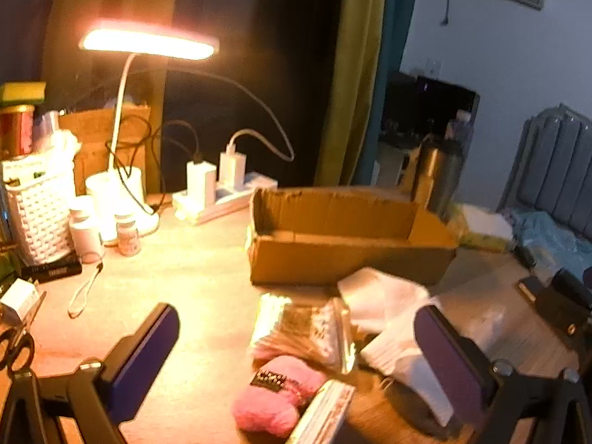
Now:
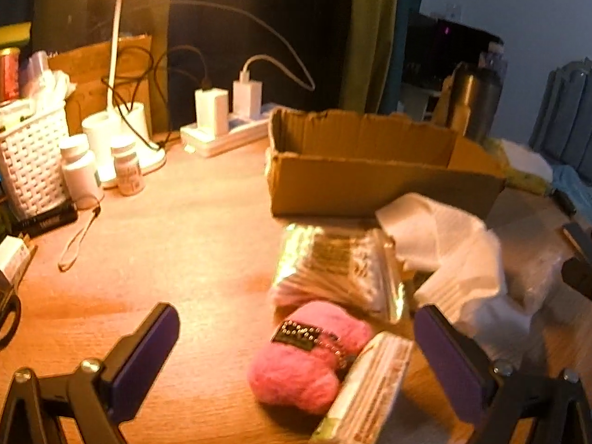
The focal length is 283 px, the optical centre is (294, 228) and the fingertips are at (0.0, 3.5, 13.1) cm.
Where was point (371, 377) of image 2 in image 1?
[321, 410]
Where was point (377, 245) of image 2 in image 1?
[334, 312]
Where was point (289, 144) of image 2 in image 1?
[267, 219]
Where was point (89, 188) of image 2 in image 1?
[94, 246]
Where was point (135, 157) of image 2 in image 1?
[134, 224]
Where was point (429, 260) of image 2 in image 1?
[377, 324]
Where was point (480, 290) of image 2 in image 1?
[413, 349]
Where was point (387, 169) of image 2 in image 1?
[347, 249]
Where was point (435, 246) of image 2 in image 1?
[383, 312]
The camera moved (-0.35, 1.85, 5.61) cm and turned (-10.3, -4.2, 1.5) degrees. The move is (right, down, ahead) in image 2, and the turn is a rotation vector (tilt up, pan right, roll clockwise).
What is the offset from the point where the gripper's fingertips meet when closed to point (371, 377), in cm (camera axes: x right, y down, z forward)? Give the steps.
In image 1: (321, 410)
Lens distortion: too large to triangulate
Estimated depth ≈ 11.2 cm
Right of the camera ≈ 3.5 cm
Down from the camera ≈ 6.7 cm
From the fingertips = (right, down, depth) − fingertips = (3.5, 6.7, 11.2) − (0.0, 3.5, 13.1) = (3.5, 3.2, -1.9) cm
Would closing now pinch that exact spot? no
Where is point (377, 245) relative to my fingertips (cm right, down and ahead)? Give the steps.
In image 1: (334, 312)
Lens distortion: small
With the camera's turn undone = (334, 312) rotated by (10.3, 4.2, -1.5) degrees = (355, 258)
Parallax in x = 355 − 377 = -22 px
Pixels from centre = 355 − 294 = 61 px
Depth = (focal length × move right − pixels from centre × move ahead) ÷ parallax = (283 × (-0.35) − 61 × 5.61) ÷ (-22) = (-99.05 − 342.21) ÷ (-22) = -441.26 ÷ (-22) = 20.1 cm
Right of the camera ≈ 6.1 cm
Down from the camera ≈ 1.3 cm
From the fingertips = (right, down, depth) − fingertips = (6.1, 1.3, 20.1) − (0.0, 3.5, 13.1) = (6.1, -2.2, 7.0) cm
Would closing now pinch that exact spot? no
